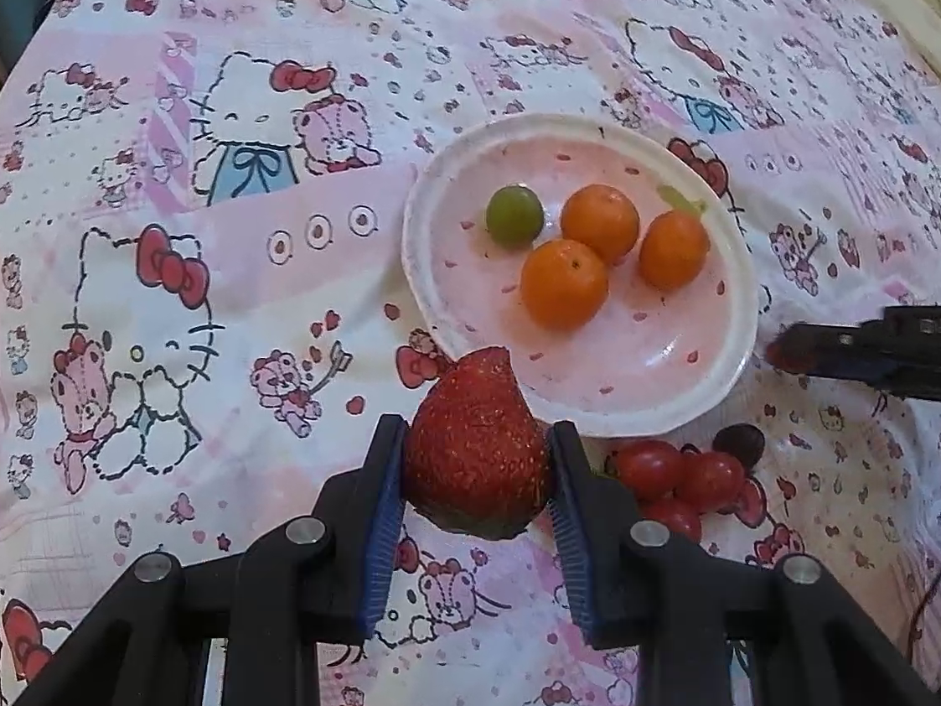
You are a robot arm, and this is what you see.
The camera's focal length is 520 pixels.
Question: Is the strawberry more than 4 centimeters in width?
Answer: no

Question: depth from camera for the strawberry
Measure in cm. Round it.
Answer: The image puts the strawberry at a depth of 10 centimeters.

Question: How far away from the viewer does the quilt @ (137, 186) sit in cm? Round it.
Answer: The quilt is at a depth of 23 centimeters.

